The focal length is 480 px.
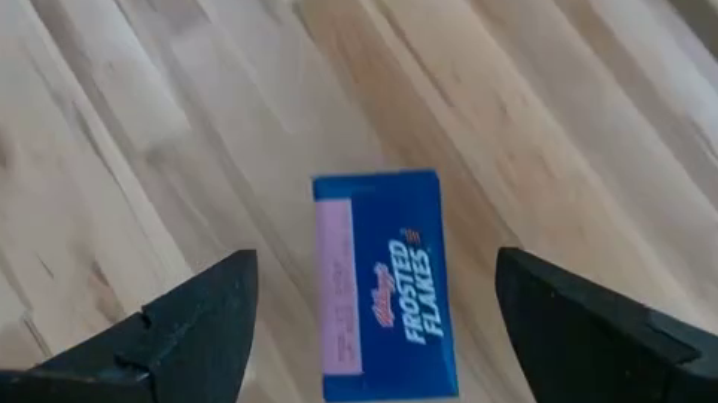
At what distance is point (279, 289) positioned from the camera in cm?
27.5

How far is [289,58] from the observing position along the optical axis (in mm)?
288

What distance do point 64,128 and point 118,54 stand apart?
0.056 meters

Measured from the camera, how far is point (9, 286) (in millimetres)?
272

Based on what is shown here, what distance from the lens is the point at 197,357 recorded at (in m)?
0.073

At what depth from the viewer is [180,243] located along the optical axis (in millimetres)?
276

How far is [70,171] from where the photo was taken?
279mm

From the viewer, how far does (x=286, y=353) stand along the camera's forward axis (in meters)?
0.271

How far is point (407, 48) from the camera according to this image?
0.950ft

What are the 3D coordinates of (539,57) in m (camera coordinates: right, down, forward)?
(0.108, -0.087, 0.290)

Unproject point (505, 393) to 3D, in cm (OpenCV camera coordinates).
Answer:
(8.0, 10.5, 27.2)

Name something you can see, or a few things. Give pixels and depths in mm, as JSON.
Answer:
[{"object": "blue box", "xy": [377, 284], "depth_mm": 154}]

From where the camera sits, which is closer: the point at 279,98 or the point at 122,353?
the point at 122,353

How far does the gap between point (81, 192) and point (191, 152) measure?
0.070 metres

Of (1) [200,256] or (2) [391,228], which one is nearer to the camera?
(2) [391,228]

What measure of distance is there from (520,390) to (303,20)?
9.77 inches

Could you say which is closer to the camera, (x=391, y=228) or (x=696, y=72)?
(x=391, y=228)

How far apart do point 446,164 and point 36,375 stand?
0.845 feet
